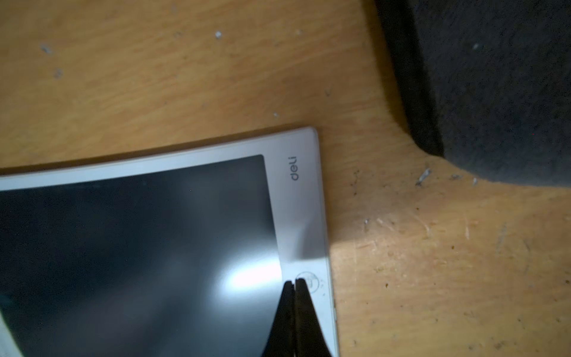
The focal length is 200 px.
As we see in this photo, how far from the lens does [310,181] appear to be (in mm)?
99

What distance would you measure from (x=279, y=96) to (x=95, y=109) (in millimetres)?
99

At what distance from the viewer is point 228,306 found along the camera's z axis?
0.116 meters

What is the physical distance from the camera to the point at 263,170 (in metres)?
0.099

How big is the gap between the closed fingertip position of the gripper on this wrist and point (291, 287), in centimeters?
0.6

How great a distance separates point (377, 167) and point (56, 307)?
0.212m

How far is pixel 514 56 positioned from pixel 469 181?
0.163 ft

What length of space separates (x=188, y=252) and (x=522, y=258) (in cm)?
17.4

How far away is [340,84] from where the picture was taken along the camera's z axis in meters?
0.092

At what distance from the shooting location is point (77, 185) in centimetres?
10.9

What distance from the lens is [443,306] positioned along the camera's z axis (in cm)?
11.1

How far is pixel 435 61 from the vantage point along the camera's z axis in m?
0.073

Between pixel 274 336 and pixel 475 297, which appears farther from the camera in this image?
pixel 475 297

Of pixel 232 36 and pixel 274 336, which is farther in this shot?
pixel 232 36

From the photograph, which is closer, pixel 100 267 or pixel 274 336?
pixel 274 336

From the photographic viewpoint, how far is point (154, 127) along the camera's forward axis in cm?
10.4

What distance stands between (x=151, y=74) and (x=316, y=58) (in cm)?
8.1

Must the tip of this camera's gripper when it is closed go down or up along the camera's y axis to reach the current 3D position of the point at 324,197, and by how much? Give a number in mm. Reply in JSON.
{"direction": "up", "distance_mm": 41}

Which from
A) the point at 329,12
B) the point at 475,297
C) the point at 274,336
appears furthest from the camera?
the point at 475,297

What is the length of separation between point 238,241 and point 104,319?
0.107m

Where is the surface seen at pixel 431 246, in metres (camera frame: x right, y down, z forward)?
(0.076, 0.033, 0.104)

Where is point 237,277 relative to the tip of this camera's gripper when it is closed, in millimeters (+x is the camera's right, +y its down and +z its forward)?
(-27, 1, 17)

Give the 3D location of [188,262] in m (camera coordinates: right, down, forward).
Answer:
(-0.054, 0.045, 0.113)

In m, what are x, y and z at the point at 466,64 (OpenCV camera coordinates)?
(0.065, -0.038, 0.072)

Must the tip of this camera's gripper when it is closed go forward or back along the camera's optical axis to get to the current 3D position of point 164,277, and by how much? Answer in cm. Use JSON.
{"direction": "forward", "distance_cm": 2.1}

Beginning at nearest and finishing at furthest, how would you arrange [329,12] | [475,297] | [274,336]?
[274,336], [329,12], [475,297]

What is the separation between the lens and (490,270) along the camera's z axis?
0.340ft
